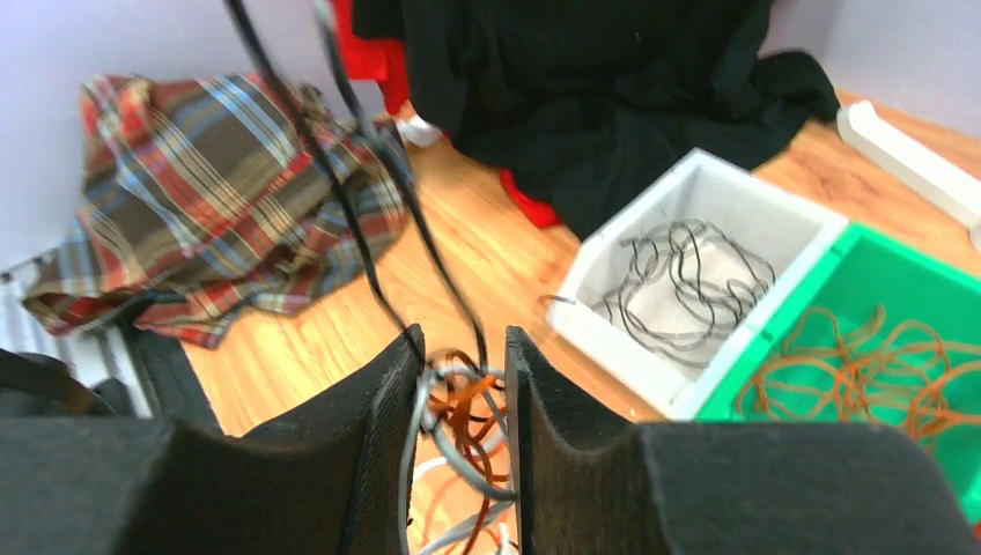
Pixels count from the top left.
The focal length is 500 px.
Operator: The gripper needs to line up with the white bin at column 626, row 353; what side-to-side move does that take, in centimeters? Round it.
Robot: 10 centimeters right.
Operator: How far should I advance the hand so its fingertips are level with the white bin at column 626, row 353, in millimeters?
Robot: 95 millimeters.
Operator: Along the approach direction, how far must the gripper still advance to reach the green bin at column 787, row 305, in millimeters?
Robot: 99 millimeters.
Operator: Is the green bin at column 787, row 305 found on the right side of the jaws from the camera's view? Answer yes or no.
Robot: Yes.
